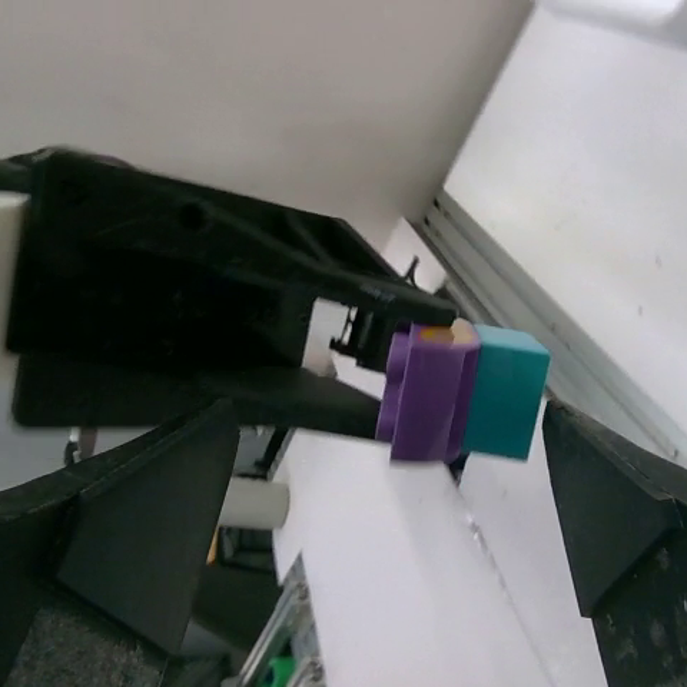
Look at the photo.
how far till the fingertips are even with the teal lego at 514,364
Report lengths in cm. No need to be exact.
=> That'd be 1 cm.
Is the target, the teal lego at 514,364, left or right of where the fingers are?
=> Looks like right.
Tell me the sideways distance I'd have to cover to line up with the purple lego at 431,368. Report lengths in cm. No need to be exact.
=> My estimate is 1 cm to the right.
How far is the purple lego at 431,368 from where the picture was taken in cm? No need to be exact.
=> It's about 14 cm away.
